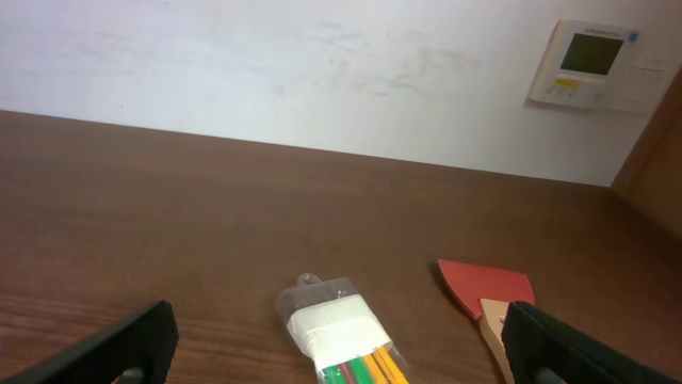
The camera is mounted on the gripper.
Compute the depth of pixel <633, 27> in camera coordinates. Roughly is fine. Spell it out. Fifty-three centimetres
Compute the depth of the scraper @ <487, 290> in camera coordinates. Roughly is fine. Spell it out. Thirty-five centimetres
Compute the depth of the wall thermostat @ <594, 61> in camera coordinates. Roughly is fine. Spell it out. Fifty-five centimetres
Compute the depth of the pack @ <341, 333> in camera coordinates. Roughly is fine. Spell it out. Twenty-six centimetres
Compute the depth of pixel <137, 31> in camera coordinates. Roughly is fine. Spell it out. Fifty-four centimetres
